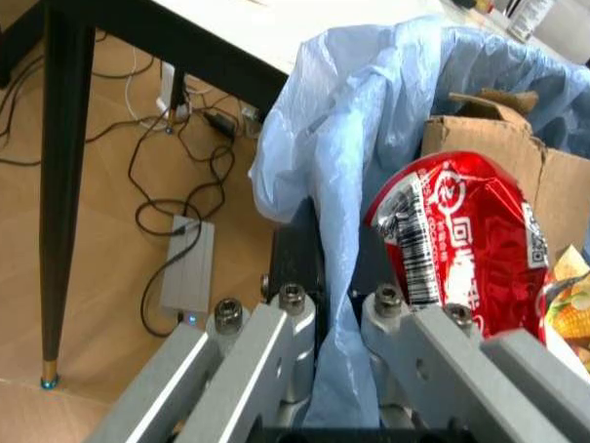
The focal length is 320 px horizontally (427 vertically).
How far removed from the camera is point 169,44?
27.1cm

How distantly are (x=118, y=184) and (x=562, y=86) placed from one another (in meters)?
1.096

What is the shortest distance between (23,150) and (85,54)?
845 mm

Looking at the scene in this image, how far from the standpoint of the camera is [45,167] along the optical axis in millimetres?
422

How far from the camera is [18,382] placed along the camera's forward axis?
69.9 cm

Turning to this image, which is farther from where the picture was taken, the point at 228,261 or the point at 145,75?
the point at 145,75

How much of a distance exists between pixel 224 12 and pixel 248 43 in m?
0.034

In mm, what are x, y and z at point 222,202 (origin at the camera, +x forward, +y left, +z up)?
(1140, 260, 49)

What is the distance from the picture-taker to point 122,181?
1015 millimetres

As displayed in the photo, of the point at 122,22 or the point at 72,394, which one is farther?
the point at 72,394

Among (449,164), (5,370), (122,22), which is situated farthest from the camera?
(5,370)

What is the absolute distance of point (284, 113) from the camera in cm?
16.2

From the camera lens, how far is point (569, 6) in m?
1.676

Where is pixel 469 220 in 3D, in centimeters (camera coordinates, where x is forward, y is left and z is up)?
(12.1, -6.7, 0.0)

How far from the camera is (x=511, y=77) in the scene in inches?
6.75

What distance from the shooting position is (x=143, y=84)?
4.108 ft

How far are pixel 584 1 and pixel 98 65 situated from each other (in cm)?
231.9

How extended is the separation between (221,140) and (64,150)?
89.4 cm

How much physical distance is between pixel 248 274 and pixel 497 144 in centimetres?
94.9

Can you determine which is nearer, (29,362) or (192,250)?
(29,362)

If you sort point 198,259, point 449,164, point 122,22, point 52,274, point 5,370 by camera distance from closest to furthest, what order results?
point 449,164
point 122,22
point 52,274
point 5,370
point 198,259

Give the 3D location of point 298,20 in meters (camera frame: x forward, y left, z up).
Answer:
(0.326, -0.004, 0.156)

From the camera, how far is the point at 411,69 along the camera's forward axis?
0.147m
